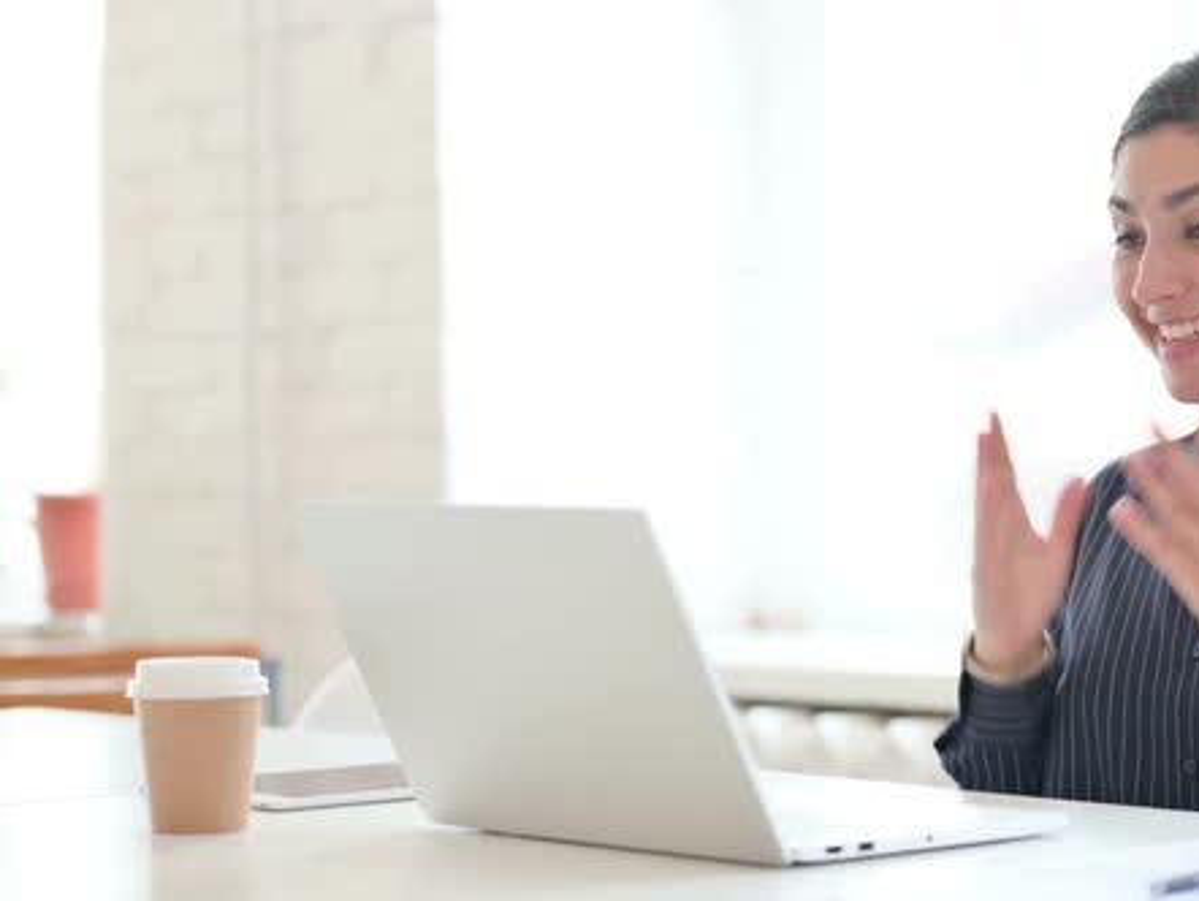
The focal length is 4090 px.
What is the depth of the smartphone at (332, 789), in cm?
278.1
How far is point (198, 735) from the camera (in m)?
2.560
